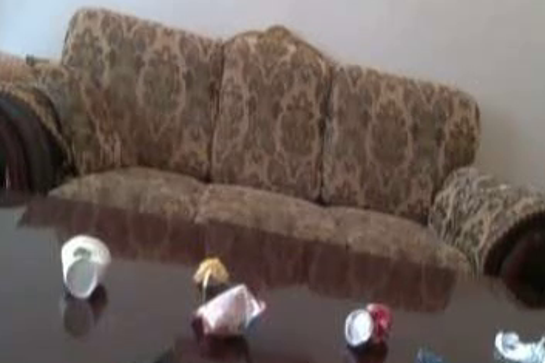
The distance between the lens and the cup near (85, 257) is 89.3 centimetres.
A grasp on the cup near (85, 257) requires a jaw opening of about 7.6 centimetres.
